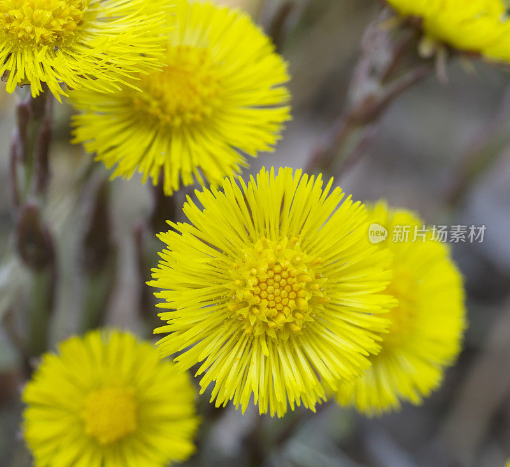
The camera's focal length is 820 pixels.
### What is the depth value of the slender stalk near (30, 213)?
0.106 m

